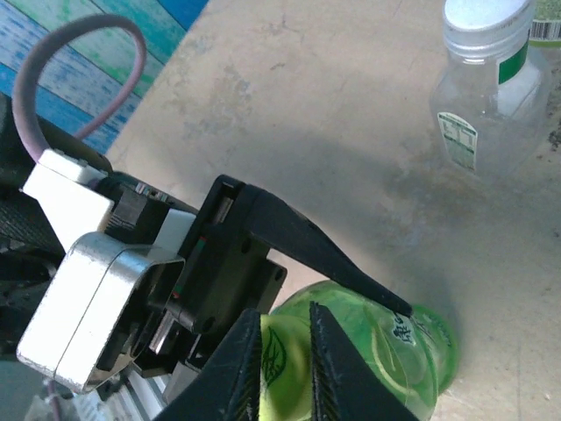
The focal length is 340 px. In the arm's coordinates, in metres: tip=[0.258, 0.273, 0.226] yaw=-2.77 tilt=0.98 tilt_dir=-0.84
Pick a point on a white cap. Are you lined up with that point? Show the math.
White cap: pixel (482, 28)
Going straight down, the gripper lands at: (289, 326)
Offset right in the image ≈ 0.077 m
Offset up in the image ≈ 0.136 m
Image right, in the arm's axes = (cos(yaw), sin(yaw)) = (cos(-2.77), sin(-2.77)) = (-0.932, -0.363)
Image up, in the arm's axes = (-sin(yaw), cos(yaw)) = (0.363, -0.932)
Move = offset right × image right + offset up × image up = 0.077 × (-0.932, -0.363) + 0.136 × (0.363, -0.932) = (-0.022, -0.155) m
Target = tip + move = (0.258, 0.273) + (-0.022, -0.155) = (0.236, 0.118) m
Length of the move = √((-0.022)² + (-0.155)²) = 0.157 m
Lined up (within 0.02 m)? 0.157 ≥ 0.02, so no
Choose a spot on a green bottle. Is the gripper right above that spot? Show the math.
Green bottle: pixel (409, 353)
Going straight down, the gripper lands at: (289, 326)
Offset right in the image ≈ 0.023 m
Offset up in the image ≈ -0.007 m
Image right, in the arm's axes = (cos(yaw), sin(yaw)) = (cos(-2.77), sin(-2.77)) = (-0.932, -0.363)
Image up, in the arm's axes = (-sin(yaw), cos(yaw)) = (0.363, -0.932)
Move = offset right × image right + offset up × image up = 0.023 × (-0.932, -0.363) + (-0.007) × (0.363, -0.932) = (-0.024, -0.002) m
Target = tip + move = (0.258, 0.273) + (-0.024, -0.002) = (0.234, 0.271) m
Length of the move = √((-0.024)² + (-0.002)²) = 0.024 m
Lined up (within 0.02 m)? 0.024 ≥ 0.02, so no
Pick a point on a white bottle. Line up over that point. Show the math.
White bottle: pixel (489, 96)
Going straight down, the gripper lands at: (289, 326)
Offset right in the image ≈ 0.079 m
Offset up in the image ≈ 0.133 m
Image right, in the arm's axes = (cos(yaw), sin(yaw)) = (cos(-2.77), sin(-2.77)) = (-0.932, -0.363)
Image up, in the arm's axes = (-sin(yaw), cos(yaw)) = (0.363, -0.932)
Move = offset right × image right + offset up × image up = 0.079 × (-0.932, -0.363) + 0.133 × (0.363, -0.932) = (-0.025, -0.153) m
Target = tip + move = (0.258, 0.273) + (-0.025, -0.153) = (0.233, 0.120) m
Length of the move = √((-0.025)² + (-0.153)²) = 0.155 m
Lined up already (within 0.02 m)? 0.155 ≥ 0.02, so no
